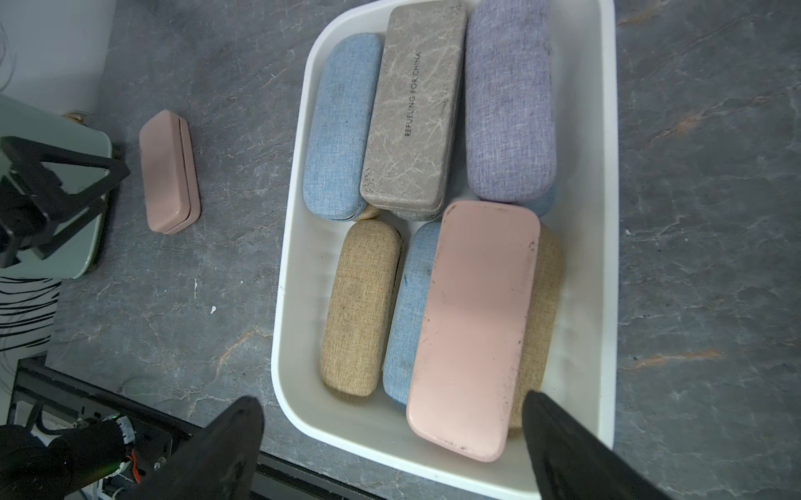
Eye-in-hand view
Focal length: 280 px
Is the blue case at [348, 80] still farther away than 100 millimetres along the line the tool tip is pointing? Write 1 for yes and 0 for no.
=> 1
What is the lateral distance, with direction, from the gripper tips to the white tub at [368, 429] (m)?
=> left 0.021 metres
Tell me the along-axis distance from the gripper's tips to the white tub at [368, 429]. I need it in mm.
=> 81 millimetres
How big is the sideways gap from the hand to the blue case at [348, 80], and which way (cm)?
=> left 4.0 centimetres
